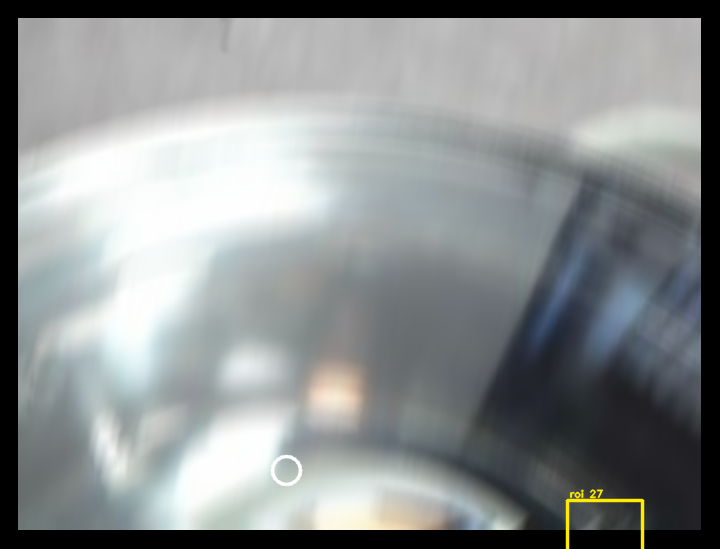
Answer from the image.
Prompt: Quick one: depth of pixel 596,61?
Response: Approximately 16.9 inches.

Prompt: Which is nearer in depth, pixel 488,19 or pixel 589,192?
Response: Pixel 589,192.

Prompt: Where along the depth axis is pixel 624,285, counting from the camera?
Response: Approximately 9.2 inches.

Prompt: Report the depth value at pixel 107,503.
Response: Approximately 9.5 inches.

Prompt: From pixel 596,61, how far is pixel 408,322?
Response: Approximately 8.4 inches.

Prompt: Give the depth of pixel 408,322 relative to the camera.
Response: Approximately 9.8 inches.

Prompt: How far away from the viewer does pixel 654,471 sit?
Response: Approximately 9.6 inches.

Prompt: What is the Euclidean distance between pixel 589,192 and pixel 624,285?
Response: Approximately 0.8 inches.

